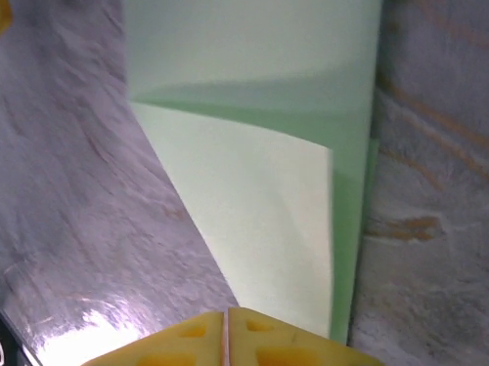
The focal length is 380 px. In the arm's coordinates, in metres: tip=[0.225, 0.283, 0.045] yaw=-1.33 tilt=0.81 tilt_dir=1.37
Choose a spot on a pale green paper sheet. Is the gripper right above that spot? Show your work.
Pale green paper sheet: at (258, 37)
Spot straight below the gripper: (292, 291)
Offset right in the picture ≈ -0.010 m
Offset up in the picture ≈ 0.075 m
Picture right, in the arm's axes = (cos(yaw), sin(yaw)) = (cos(-1.33), sin(-1.33)) = (0.238, -0.971)
Picture up, in the arm's axes = (-sin(yaw), cos(yaw)) = (0.971, 0.238)
Move = offset right × picture right + offset up × picture up = -0.010 × (0.238, -0.971) + 0.075 × (0.971, 0.238) = (0.070, 0.028) m
Goal = tip + move = (0.225, 0.283) + (0.070, 0.028) = (0.295, 0.311) m
Length of the move = √(0.070² + 0.028²) = 0.075 m
Lined up (within 0.02 m)? 0.075 ≥ 0.02, so no
